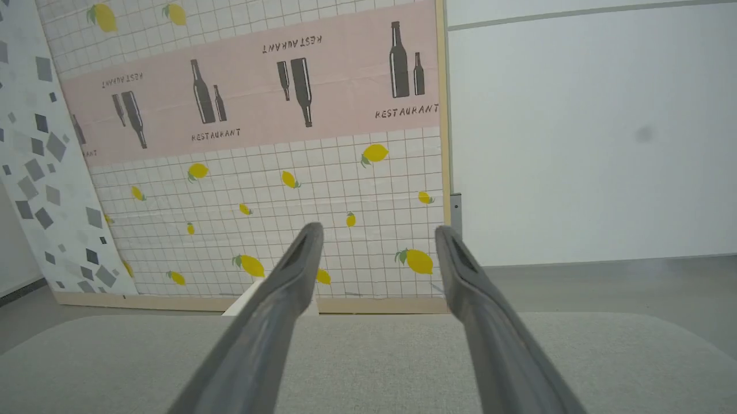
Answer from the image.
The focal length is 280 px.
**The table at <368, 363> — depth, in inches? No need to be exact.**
13 in.

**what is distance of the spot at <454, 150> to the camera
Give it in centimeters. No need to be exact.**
96 cm.

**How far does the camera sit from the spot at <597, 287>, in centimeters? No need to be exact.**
98 cm.

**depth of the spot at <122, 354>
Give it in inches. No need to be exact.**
16 in.

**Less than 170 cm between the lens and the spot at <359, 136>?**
Yes.

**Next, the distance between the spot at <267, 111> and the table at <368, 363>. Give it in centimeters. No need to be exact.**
75 cm.

